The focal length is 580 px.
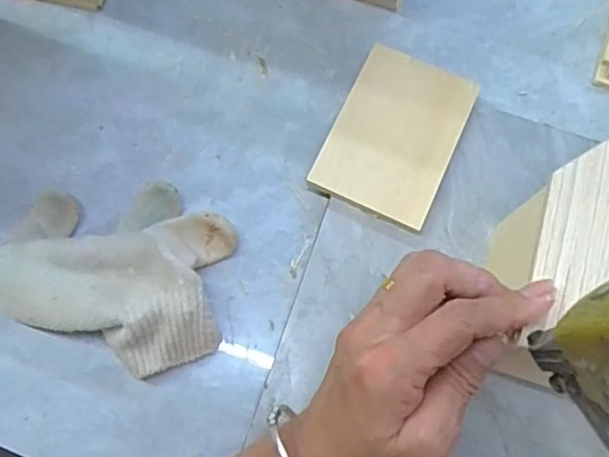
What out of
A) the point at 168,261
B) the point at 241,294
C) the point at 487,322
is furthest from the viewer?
the point at 241,294

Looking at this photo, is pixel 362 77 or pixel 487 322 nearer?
pixel 487 322

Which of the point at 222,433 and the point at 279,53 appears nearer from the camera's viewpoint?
the point at 222,433

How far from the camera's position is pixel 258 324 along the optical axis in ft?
1.109

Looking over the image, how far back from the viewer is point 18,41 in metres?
0.385

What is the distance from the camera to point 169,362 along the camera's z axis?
0.320m

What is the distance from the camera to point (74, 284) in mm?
310

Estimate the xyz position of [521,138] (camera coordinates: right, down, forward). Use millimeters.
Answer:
(138, -57, 373)

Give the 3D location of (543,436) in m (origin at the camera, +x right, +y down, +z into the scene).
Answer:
(0.130, 0.113, 0.319)

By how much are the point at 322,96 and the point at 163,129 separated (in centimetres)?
10.7

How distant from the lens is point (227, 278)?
34.5 centimetres

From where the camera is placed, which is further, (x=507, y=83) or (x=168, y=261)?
(x=507, y=83)

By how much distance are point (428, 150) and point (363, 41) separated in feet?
0.320

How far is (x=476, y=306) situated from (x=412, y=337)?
0.030m

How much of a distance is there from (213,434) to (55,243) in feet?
0.454

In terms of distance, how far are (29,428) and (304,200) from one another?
0.204 meters

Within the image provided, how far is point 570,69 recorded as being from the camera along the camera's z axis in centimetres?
40.0

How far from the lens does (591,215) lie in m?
0.276

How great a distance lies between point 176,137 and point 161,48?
0.220ft

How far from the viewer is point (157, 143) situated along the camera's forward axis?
1.204ft

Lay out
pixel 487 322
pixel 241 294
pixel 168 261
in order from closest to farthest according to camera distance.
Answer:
1. pixel 487 322
2. pixel 168 261
3. pixel 241 294

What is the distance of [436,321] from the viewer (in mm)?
248

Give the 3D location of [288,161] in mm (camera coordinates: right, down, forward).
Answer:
(-10, -43, 368)
